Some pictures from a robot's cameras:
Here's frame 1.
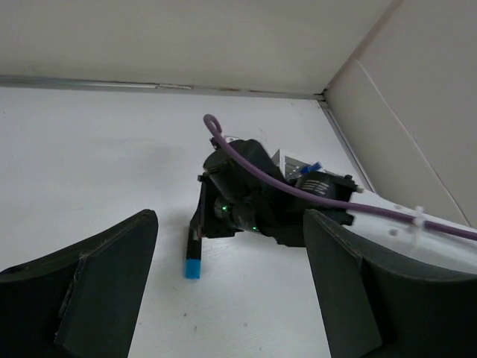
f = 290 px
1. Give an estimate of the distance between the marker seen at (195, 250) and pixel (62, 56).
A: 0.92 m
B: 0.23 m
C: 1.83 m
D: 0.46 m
D
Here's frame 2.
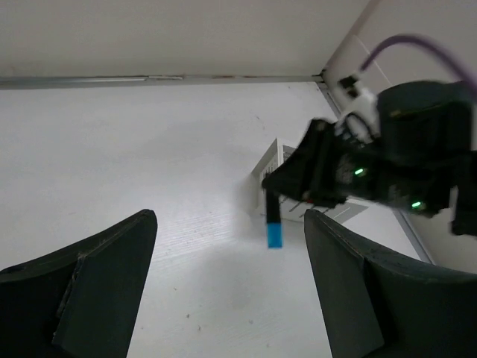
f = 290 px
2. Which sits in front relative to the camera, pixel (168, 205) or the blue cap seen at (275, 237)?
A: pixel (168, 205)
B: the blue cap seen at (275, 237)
B
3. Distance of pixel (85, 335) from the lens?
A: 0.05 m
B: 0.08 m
B
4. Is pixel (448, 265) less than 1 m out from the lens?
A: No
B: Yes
B
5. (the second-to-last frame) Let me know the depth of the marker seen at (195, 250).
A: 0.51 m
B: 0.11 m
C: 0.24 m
A
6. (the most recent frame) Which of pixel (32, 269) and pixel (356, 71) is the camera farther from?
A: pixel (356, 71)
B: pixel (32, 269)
A
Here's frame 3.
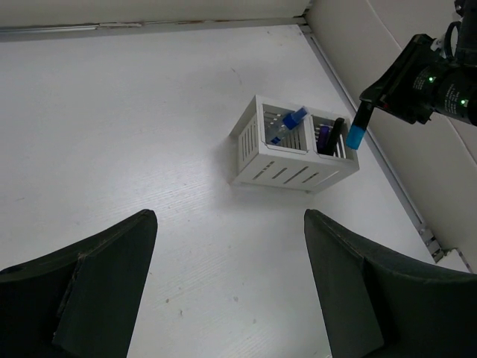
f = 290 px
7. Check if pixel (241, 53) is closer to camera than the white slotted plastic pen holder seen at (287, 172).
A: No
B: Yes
A
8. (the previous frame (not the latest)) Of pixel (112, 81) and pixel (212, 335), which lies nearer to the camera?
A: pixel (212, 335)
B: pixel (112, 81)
A
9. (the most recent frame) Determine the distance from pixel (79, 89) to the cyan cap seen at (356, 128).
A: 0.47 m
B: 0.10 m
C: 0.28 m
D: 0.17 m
A
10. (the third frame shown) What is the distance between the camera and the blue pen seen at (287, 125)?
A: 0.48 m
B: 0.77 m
A
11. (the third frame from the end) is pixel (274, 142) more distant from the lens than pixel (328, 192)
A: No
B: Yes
B
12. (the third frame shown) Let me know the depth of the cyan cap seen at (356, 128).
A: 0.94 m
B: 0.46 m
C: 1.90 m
B
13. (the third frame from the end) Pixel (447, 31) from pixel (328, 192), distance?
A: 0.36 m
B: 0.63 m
B
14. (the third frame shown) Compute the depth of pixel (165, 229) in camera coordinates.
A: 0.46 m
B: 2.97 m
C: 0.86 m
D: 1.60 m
A
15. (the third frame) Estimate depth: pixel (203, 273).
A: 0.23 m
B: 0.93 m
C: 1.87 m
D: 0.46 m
D
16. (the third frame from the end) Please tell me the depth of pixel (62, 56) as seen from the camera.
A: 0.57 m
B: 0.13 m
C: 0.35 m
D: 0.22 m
A
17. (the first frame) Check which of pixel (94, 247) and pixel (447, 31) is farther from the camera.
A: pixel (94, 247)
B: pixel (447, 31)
B
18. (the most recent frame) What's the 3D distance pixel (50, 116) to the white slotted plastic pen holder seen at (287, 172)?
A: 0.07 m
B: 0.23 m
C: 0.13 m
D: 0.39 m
D
